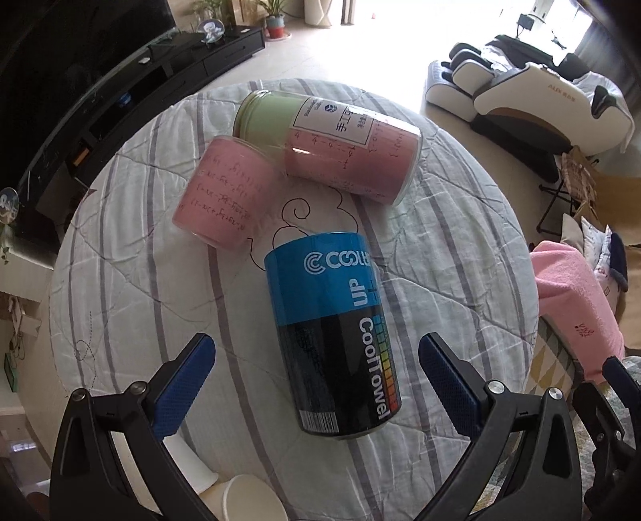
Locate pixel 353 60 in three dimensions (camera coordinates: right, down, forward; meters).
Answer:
(0.276, -1.443, 1.301)

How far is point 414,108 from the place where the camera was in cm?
117.3

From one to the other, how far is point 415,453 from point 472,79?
1.582m

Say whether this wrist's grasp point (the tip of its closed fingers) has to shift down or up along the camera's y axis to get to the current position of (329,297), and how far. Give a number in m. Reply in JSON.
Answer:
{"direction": "up", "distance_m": 0.019}

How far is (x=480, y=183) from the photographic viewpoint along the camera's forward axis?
205 mm

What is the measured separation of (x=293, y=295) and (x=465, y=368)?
8.7 centimetres

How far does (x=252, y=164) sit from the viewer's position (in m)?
0.147

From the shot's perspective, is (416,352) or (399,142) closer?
(399,142)

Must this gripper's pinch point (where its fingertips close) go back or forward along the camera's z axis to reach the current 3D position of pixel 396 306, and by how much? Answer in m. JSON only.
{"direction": "forward", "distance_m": 0.045}

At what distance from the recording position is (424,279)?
18.0 cm

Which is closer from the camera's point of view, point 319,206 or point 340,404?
point 340,404

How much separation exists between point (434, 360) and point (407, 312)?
0.275 feet

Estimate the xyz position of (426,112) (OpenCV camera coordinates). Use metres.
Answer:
(0.668, -0.910, 1.169)

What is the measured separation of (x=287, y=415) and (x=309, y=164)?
0.179 meters

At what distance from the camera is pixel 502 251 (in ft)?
0.610

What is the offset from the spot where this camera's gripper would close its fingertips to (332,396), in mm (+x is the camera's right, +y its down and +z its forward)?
(9, 30, -22)

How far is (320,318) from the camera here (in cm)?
11.7

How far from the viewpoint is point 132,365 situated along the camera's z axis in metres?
0.157

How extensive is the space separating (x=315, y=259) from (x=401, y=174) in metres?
0.082

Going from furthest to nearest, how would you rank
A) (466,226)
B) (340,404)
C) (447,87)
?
(447,87) → (466,226) → (340,404)

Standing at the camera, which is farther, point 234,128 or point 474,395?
point 234,128

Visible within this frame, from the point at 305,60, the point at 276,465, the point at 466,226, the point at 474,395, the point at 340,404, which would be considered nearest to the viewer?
the point at 474,395

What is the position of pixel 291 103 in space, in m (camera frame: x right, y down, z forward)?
(-0.017, -0.113, 0.148)

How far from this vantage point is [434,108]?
1186 millimetres

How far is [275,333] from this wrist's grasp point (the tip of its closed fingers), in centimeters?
5.0

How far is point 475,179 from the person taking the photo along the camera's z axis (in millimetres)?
206

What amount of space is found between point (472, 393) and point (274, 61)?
6.311 ft
